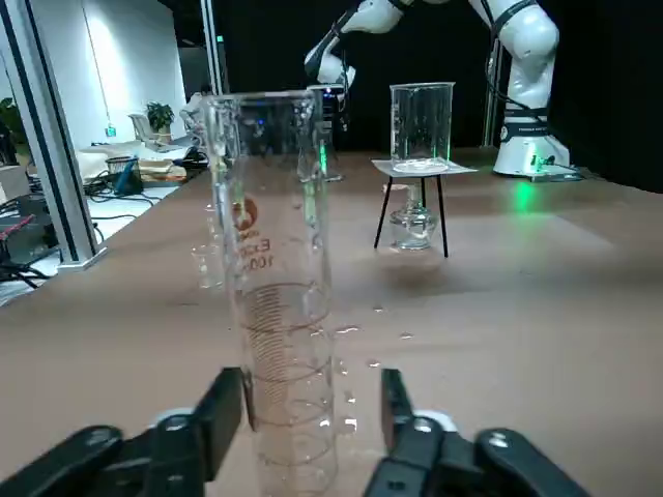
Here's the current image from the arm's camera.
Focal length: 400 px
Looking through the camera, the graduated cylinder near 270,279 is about 11.9cm away.
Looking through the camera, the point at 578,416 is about 30.8cm away.
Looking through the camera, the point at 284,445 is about 13.9cm away.
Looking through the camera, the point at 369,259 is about 61.5cm away.
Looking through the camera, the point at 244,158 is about 10.8cm away.
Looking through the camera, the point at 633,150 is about 98.6cm away.
